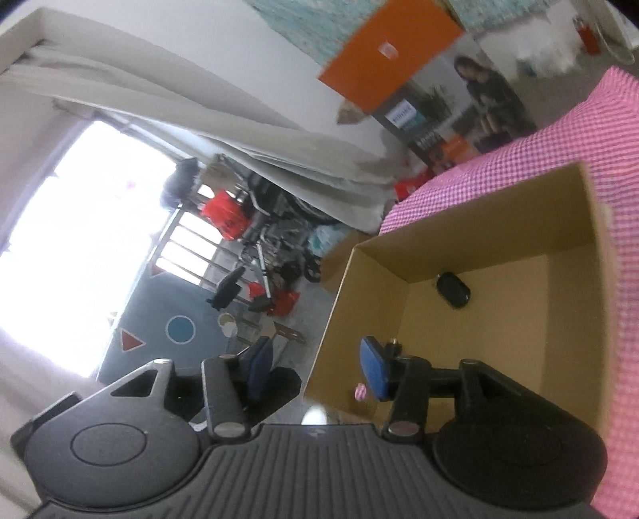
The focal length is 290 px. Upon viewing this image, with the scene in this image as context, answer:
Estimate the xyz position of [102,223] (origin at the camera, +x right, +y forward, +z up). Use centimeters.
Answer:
(-165.1, 182.8, 36.3)

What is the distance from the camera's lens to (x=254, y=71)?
1.065m

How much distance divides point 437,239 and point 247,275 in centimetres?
198.6

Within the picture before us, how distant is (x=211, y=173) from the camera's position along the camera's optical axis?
7.315 feet

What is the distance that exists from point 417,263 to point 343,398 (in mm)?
195

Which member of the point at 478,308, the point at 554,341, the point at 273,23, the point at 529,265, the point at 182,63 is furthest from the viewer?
the point at 273,23

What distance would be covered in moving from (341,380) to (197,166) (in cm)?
190.6

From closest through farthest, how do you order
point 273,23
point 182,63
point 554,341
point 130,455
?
point 130,455 → point 554,341 → point 182,63 → point 273,23

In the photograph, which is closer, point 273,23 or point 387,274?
point 387,274

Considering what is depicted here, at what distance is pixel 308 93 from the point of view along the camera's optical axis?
1.204 meters

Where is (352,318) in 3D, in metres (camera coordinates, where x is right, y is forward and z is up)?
(0.043, 0.371, -0.060)

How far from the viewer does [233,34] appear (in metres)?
1.048

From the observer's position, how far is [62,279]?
1.599 metres

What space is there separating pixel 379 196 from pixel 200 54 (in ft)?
3.386

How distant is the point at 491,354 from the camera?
265 millimetres

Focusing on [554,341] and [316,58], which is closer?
[554,341]

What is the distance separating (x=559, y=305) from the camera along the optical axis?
219 millimetres

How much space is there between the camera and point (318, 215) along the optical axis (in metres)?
1.677

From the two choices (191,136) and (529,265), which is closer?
(529,265)

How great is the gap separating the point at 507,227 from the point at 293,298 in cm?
170.2

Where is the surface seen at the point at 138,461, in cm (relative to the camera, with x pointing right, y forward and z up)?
(-3.2, 3.8, -3.4)

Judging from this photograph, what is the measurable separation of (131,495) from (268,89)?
133.4 cm

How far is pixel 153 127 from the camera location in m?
2.077
